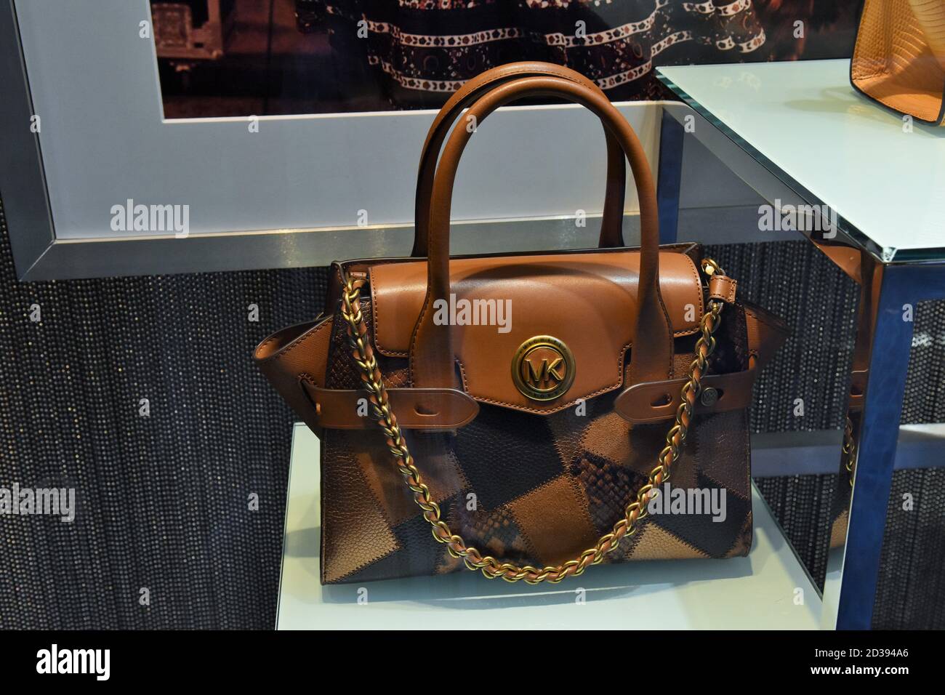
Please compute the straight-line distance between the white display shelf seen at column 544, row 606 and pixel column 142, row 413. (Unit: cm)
43.7 centimeters
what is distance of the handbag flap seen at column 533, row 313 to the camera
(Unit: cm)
91.5 centimeters
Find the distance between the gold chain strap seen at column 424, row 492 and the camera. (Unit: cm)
93.2 centimeters
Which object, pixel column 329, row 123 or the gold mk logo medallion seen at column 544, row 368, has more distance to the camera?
pixel column 329, row 123
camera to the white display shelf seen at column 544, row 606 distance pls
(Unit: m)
0.974 meters
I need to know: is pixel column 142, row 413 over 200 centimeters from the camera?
no
